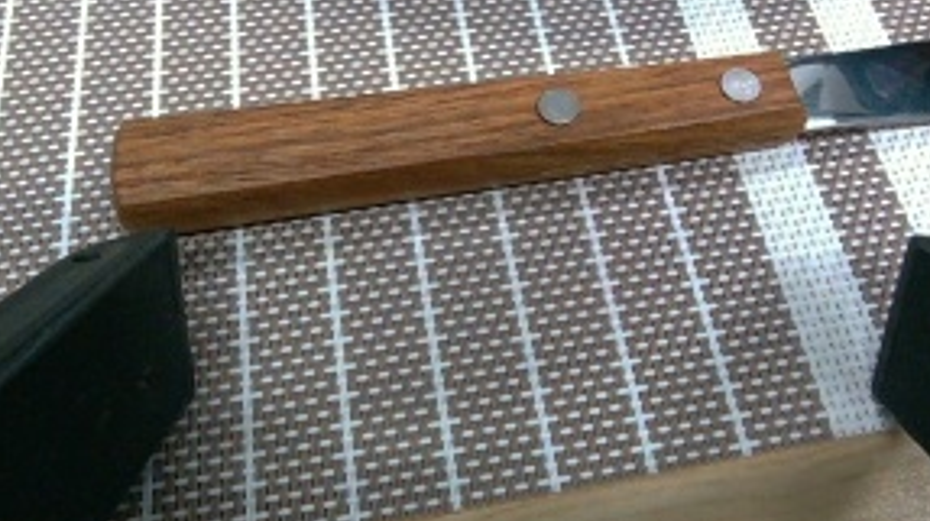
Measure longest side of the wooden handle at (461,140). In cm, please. 9.7 centimeters.
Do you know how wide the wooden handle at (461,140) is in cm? 1.5 centimeters.
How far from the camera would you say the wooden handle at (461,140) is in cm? 9.8 centimeters.
